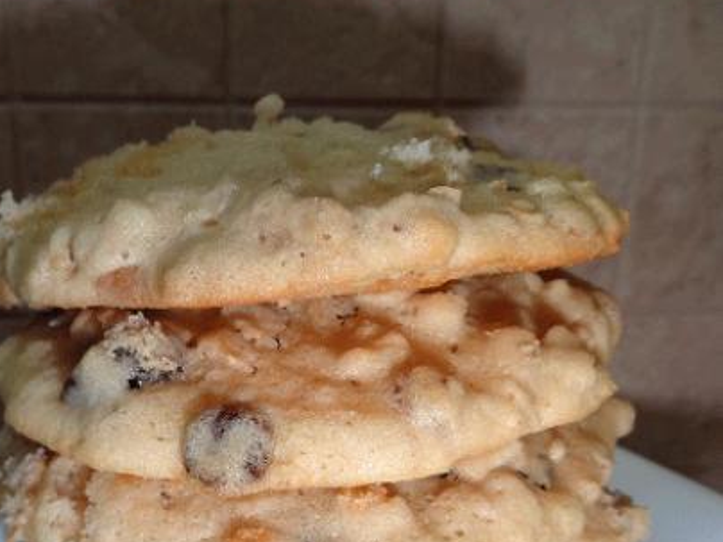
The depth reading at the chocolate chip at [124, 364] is 207 mm.
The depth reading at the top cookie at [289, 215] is 195 mm.
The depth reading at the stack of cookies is 197 mm.
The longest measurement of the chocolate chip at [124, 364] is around 14 mm.
